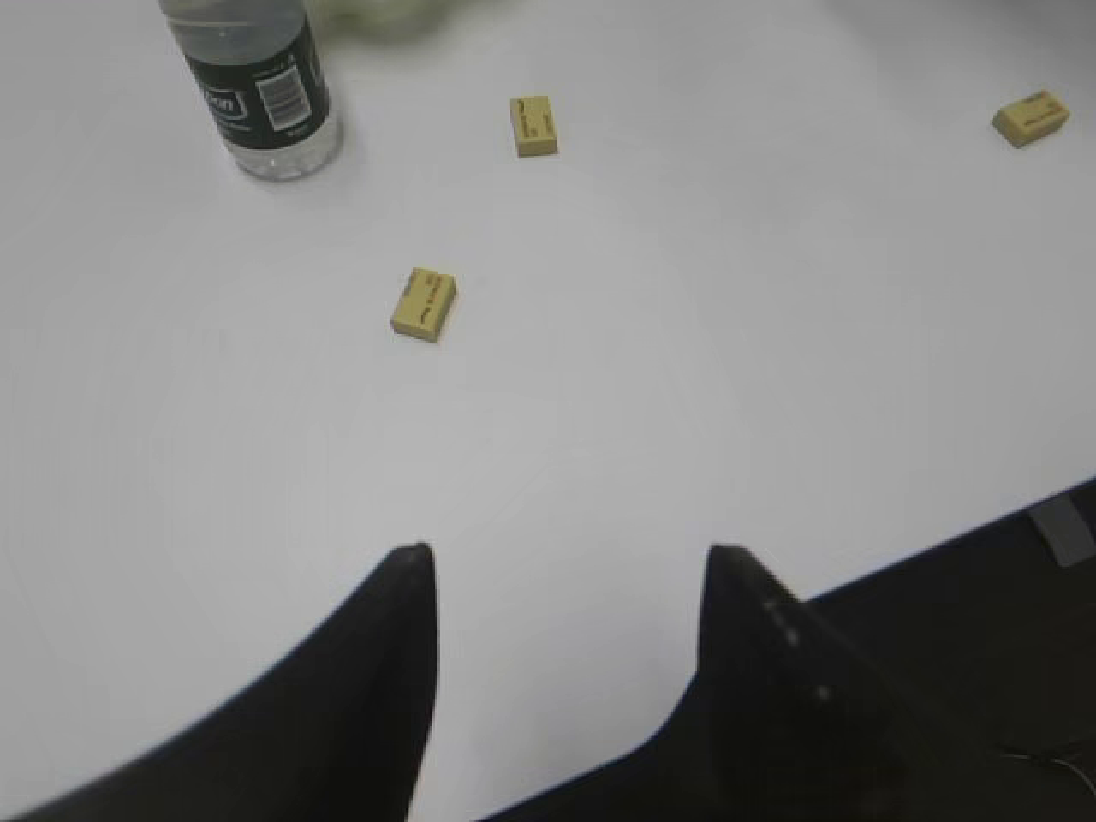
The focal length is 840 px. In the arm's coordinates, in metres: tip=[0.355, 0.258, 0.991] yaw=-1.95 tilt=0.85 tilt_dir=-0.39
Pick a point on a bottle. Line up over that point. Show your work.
Bottle: at (257, 86)
Spot straight below the gripper: (544, 751)
Error right in the picture ≈ -0.135 m
Error up in the picture ≈ 0.271 m
Picture right, in the arm's axes = (cos(yaw), sin(yaw)) = (cos(-1.95), sin(-1.95)) = (-0.370, -0.929)
Picture up, in the arm's axes = (-sin(yaw), cos(yaw)) = (0.929, -0.370)
Move = error right × picture right + error up × picture up = -0.135 × (-0.370, -0.929) + 0.271 × (0.929, -0.370) = (0.302, 0.025) m
New position = tip + move = (0.355, 0.258) + (0.302, 0.025) = (0.657, 0.283) m
Length of the move = √(0.302² + 0.025²) = 0.303 m
Lined up to begin with (within 0.02 m)? 0.303 ≥ 0.02, so no
